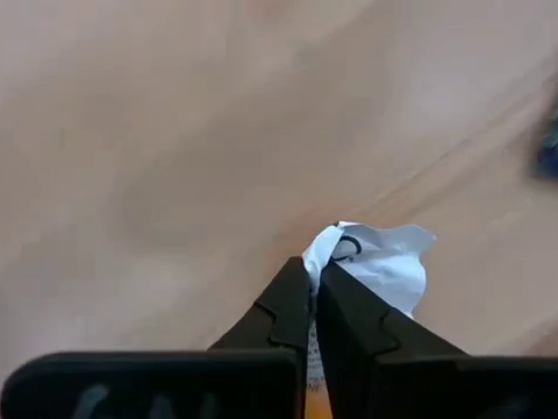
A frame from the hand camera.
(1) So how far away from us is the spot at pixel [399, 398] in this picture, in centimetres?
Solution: 4.9 centimetres
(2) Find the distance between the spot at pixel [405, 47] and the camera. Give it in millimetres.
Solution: 122 millimetres
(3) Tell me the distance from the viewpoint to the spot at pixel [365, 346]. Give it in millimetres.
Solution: 61 millimetres
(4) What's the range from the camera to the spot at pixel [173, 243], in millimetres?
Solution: 130 millimetres
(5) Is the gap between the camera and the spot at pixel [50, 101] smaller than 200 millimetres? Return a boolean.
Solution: True
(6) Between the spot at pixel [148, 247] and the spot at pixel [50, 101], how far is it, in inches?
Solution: 2.2 inches
